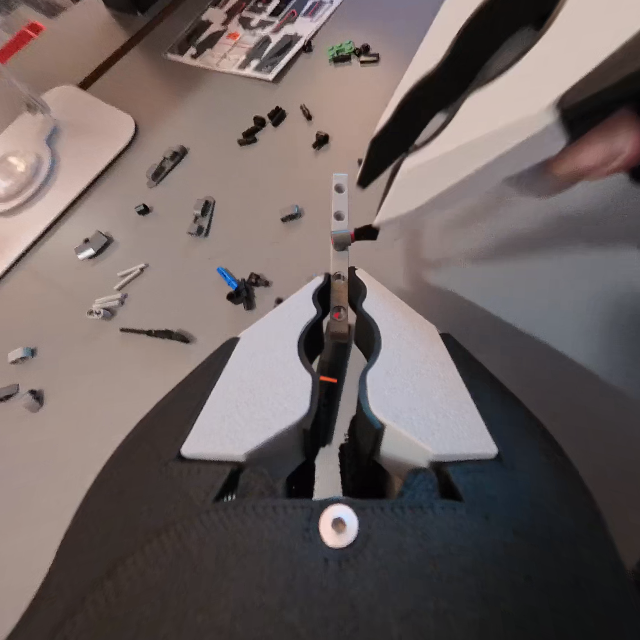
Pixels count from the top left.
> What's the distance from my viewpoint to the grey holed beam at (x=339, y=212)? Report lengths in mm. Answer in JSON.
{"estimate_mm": 149}
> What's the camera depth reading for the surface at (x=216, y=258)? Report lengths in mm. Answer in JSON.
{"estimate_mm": 242}
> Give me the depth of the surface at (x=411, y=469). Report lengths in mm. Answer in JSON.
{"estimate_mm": 66}
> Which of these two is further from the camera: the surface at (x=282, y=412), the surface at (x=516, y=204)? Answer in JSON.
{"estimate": "surface at (x=516, y=204)"}
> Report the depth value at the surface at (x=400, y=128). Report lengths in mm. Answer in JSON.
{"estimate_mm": 114}
